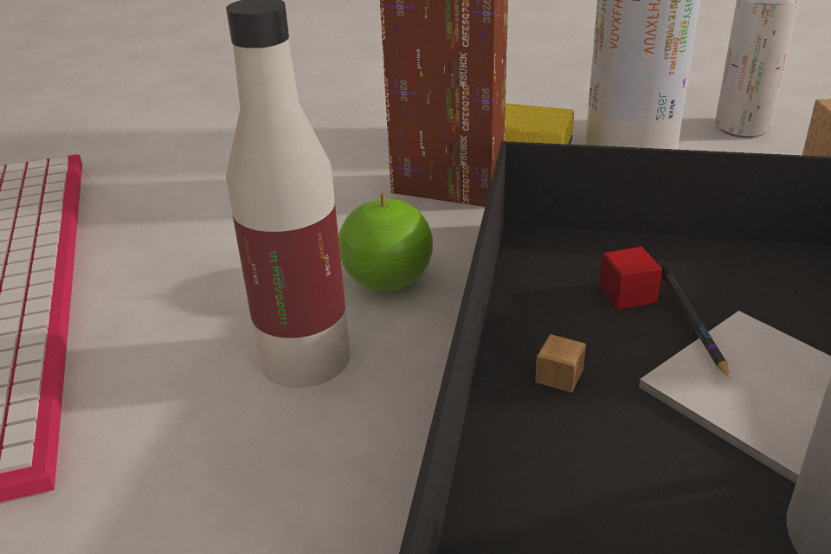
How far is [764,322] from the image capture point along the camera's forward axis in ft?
1.840

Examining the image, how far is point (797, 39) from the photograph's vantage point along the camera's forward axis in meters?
1.044

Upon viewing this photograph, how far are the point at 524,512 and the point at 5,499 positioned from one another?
11.08 inches

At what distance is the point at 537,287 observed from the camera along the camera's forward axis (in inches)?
23.78

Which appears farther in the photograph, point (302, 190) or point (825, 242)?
point (825, 242)

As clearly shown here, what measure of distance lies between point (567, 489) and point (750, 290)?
23.9 cm

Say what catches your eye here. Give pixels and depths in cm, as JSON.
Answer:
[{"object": "block", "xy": [630, 278], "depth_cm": 56.4}, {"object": "pencil", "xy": [696, 322], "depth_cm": 54.5}]

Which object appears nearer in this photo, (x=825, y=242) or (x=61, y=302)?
(x=61, y=302)

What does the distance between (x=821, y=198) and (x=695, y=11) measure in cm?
20.4

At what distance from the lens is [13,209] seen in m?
0.703

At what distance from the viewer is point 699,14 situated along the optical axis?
1144 millimetres

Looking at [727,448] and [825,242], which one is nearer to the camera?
[727,448]

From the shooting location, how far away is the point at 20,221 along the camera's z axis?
686mm

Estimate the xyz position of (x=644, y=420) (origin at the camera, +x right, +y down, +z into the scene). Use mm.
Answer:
(134, 84, 487)

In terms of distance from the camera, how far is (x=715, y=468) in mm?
454

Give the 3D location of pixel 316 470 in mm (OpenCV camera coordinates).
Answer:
(-56, 109, 467)

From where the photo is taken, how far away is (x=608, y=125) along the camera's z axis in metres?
0.767

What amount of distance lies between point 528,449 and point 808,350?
0.653ft
